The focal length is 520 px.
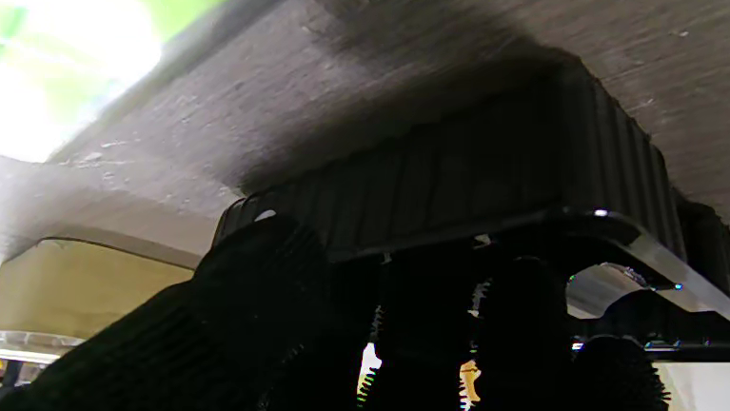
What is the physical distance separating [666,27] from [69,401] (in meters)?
0.10

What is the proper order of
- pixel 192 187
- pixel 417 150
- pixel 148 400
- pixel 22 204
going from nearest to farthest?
pixel 148 400 < pixel 417 150 < pixel 192 187 < pixel 22 204

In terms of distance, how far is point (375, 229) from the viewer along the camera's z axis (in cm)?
10.9

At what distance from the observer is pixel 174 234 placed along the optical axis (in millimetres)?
232

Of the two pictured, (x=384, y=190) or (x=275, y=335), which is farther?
(x=384, y=190)

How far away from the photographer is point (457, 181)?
0.319ft

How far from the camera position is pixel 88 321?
24.5 cm

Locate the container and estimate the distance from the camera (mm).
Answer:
(495,166), 92 mm

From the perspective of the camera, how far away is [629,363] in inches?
4.35

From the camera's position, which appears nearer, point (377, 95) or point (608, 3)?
point (608, 3)

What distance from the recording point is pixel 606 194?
0.260 ft

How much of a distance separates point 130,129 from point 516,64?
0.329ft

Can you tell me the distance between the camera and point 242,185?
16.6 centimetres

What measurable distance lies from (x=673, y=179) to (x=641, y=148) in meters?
0.03

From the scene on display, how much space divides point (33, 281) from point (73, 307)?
2.8cm

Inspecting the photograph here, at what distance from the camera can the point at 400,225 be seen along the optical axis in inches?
4.06

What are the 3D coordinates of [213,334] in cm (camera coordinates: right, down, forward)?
(-2.1, 1.8, 7.1)

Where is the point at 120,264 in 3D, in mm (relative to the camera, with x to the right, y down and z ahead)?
(-126, 31, 266)
